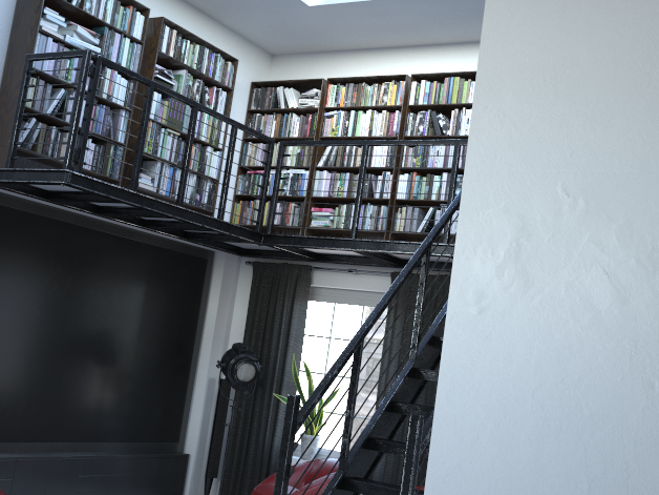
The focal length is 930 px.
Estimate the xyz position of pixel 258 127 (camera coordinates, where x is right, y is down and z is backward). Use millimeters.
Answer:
(-693, -1175, -9165)

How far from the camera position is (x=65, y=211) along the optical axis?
24.8ft

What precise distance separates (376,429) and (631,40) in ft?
7.39

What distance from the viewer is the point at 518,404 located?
2.80 metres

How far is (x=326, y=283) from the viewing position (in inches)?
344

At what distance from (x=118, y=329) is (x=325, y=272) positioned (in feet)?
6.45

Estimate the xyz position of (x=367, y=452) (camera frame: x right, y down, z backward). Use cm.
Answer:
(18, 95, -430)

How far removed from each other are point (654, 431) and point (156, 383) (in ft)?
21.4

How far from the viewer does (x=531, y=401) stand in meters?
2.78

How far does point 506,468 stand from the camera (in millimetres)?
2781

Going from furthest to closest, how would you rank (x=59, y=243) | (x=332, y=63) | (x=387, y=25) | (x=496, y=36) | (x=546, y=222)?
(x=332, y=63) > (x=387, y=25) > (x=59, y=243) > (x=496, y=36) > (x=546, y=222)

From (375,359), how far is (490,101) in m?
5.67

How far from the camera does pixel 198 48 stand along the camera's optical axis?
27.1 ft

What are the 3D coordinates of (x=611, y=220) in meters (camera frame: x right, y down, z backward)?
(0.84, -0.08, -2.75)

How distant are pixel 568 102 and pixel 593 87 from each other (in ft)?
0.29

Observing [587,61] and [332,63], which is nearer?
[587,61]

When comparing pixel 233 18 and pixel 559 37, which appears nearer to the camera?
pixel 559 37

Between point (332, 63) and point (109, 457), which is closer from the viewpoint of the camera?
point (109, 457)

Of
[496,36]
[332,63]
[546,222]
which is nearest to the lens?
[546,222]

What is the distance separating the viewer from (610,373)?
8.75 ft

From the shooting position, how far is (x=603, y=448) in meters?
2.64

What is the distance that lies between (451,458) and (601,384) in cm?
53

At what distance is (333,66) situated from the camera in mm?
9157
